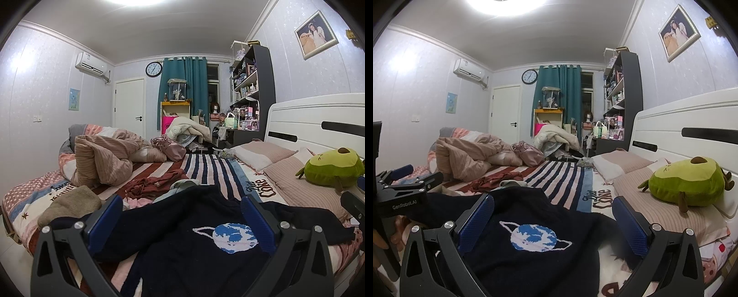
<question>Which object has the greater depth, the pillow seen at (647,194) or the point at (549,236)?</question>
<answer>pillow seen at (647,194)</answer>
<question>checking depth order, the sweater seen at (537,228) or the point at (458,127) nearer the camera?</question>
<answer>sweater seen at (537,228)</answer>
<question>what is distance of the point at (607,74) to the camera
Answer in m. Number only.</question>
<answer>2.21</answer>
